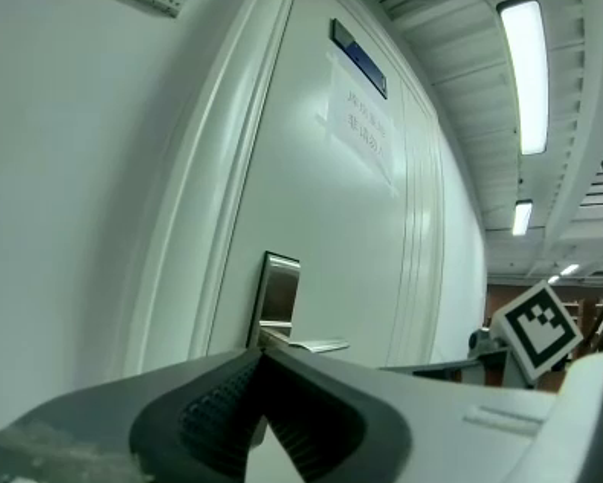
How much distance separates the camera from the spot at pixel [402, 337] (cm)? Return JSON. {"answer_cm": 70.7}
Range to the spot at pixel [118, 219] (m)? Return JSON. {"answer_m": 0.188}
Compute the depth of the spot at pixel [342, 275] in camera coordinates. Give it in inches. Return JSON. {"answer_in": 18.6}
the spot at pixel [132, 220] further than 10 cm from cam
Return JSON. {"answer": true}
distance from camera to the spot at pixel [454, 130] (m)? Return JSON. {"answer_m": 1.531}
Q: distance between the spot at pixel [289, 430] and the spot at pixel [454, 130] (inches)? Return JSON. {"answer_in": 81.1}
